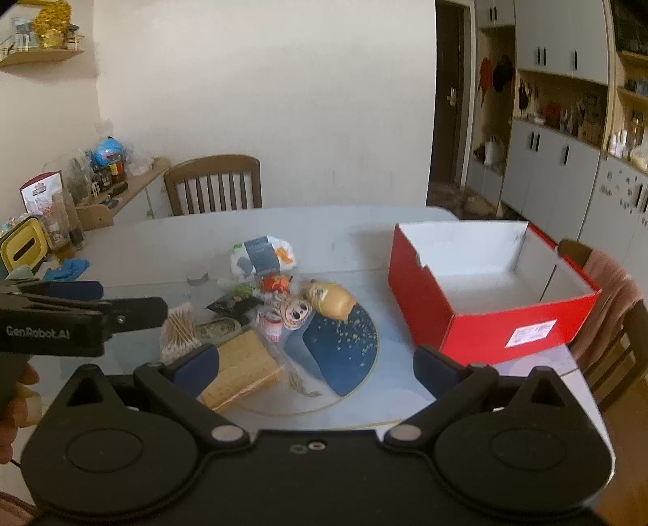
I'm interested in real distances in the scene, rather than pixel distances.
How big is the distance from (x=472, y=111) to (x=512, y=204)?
0.987m

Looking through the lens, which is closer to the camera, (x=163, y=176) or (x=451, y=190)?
(x=163, y=176)

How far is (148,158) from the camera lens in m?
1.097

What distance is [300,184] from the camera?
4.420 feet

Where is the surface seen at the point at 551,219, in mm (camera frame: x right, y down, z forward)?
(1733, -437, 1741)

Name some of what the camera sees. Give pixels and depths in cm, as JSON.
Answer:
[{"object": "white printed plastic packet", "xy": [263, 255], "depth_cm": 49.7}]

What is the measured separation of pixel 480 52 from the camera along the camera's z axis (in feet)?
6.262

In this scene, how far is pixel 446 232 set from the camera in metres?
0.437

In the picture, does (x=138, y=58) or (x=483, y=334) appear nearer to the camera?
(x=483, y=334)

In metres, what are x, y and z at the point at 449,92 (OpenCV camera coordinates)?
(1.252, -1.773, 2.297)

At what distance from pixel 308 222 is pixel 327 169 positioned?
2.476ft

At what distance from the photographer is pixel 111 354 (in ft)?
1.236

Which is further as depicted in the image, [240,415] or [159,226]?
[159,226]

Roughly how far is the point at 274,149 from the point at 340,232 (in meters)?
0.820

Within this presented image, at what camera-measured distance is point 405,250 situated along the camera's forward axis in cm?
40.4

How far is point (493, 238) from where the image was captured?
444mm

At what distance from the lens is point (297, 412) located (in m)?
0.309

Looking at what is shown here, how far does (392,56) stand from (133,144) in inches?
48.90
